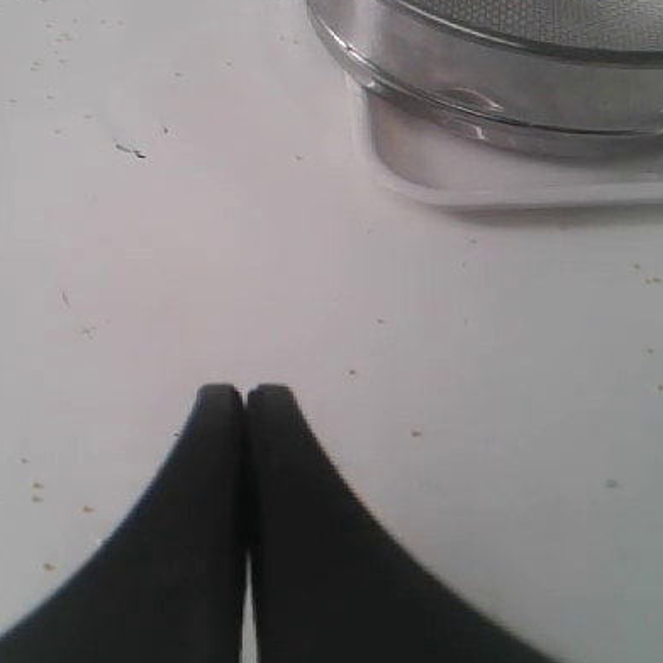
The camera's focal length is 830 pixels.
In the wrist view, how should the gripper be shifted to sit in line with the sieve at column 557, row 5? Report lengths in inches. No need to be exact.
It needs 5 inches to the right and 1 inch up.
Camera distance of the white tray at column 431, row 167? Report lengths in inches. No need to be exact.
The white tray at column 431, row 167 sits about 12 inches away.
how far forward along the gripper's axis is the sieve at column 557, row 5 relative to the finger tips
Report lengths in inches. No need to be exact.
Looks like 10 inches.
